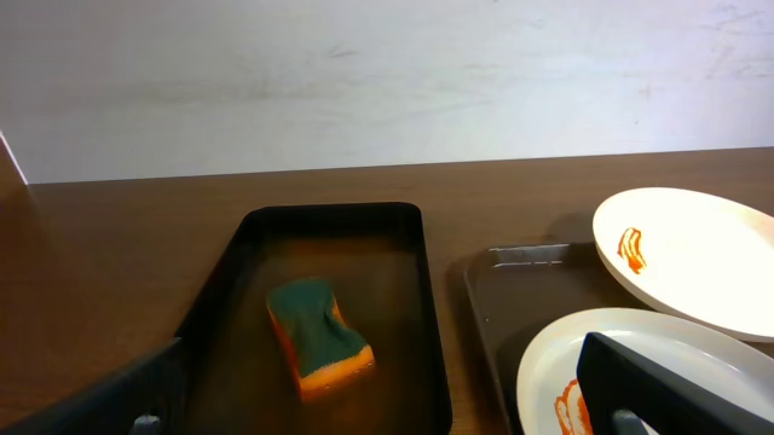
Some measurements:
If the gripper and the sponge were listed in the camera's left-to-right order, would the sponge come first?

yes

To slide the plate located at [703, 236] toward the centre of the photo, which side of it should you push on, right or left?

right

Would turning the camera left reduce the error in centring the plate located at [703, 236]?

no

